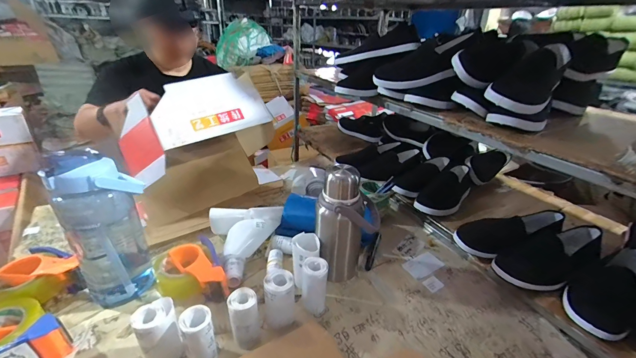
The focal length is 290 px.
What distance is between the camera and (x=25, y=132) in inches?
45.53

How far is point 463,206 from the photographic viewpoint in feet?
3.14

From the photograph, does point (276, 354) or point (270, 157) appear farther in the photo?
point (270, 157)

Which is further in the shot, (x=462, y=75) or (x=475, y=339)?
(x=462, y=75)

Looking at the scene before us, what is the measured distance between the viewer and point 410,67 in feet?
2.98

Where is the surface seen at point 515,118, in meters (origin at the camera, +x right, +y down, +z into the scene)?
(0.387, -0.118, 0.574)

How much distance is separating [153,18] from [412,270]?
116.2 centimetres

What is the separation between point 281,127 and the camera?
199.5 centimetres

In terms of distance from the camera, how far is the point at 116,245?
533mm

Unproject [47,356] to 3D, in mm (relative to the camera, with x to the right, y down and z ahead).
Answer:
(-411, 271, 445)

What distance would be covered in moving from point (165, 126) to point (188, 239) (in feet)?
0.97

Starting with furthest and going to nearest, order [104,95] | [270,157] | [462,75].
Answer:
[270,157]
[104,95]
[462,75]

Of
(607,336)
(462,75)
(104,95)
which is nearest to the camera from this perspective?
(607,336)

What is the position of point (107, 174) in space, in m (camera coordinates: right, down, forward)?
(-0.342, -0.007, 0.475)

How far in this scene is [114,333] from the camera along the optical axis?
1.642 feet

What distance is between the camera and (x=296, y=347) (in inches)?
17.34

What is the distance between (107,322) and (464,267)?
74.4 centimetres

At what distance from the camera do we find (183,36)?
1.03m

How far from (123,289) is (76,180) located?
235 millimetres

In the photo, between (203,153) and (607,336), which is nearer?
(607,336)

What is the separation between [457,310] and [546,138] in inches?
15.17

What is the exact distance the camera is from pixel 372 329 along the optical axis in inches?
20.88

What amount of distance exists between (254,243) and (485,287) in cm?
52.8
